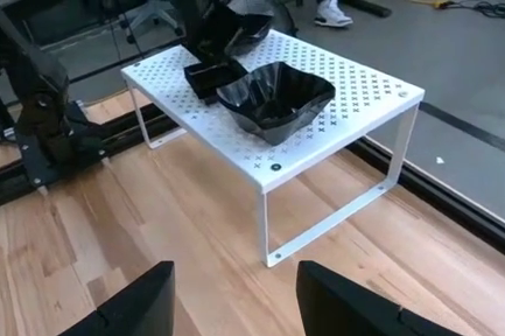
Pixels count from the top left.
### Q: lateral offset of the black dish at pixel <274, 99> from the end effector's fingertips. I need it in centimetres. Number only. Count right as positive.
6.1

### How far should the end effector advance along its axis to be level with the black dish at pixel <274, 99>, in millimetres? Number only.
321

